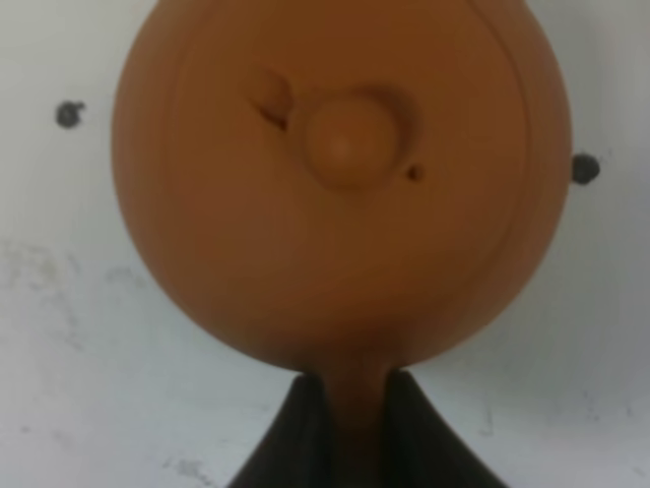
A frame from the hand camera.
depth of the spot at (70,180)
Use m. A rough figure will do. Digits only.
0.20

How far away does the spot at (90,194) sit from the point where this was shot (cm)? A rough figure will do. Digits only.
20

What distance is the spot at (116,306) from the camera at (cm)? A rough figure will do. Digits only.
20

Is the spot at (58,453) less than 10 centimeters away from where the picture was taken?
no

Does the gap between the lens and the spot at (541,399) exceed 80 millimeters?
yes

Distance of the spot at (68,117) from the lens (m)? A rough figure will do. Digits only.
0.20

